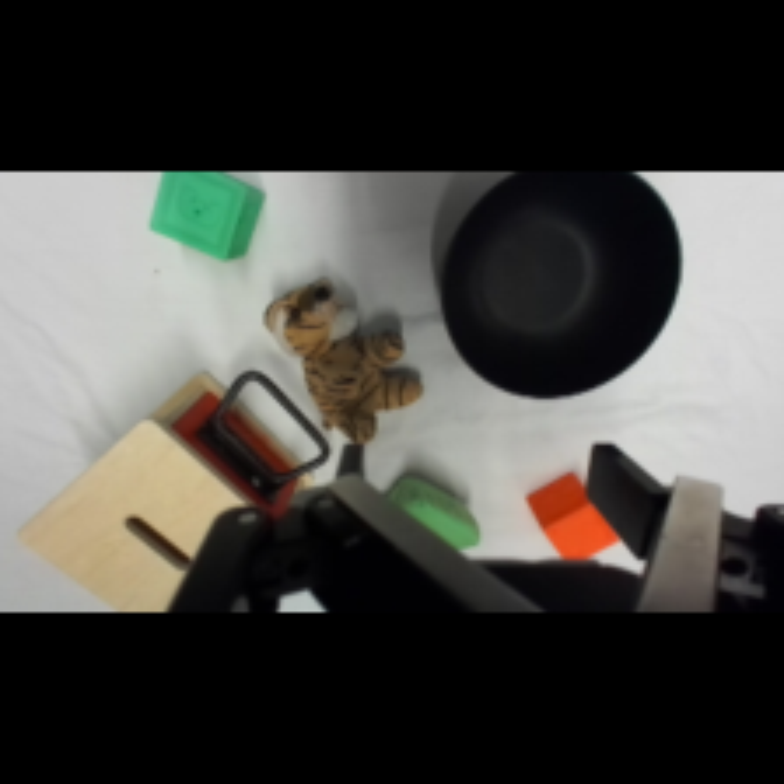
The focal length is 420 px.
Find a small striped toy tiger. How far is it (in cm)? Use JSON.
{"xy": [344, 362], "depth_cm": 34.1}
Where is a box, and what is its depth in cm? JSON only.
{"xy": [127, 512], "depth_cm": 32.2}
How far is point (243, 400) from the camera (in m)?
0.410
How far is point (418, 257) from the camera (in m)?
0.370
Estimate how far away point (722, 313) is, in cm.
39.2
